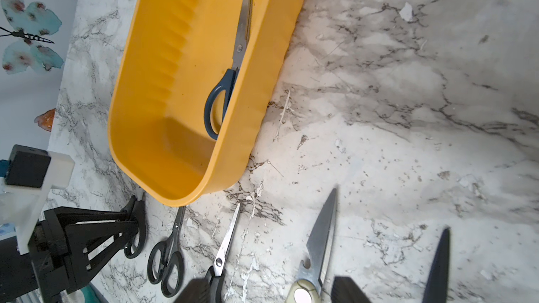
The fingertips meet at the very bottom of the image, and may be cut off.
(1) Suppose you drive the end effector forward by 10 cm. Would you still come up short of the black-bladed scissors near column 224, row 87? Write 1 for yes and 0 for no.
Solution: 1
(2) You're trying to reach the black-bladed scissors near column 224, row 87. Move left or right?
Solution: Left
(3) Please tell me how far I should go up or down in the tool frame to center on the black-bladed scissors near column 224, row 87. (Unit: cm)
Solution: Up by 4.1 cm
